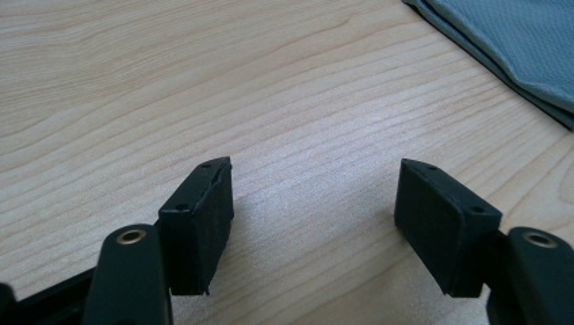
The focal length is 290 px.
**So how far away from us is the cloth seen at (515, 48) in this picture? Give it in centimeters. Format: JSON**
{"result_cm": 15.5}

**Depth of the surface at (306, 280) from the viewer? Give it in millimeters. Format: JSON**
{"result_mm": 96}

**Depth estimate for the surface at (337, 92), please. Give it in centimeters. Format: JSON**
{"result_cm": 13.8}

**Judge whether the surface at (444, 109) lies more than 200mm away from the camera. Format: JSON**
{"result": false}

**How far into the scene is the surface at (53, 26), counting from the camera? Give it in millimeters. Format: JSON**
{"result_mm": 162}

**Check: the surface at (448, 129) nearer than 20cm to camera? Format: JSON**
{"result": true}

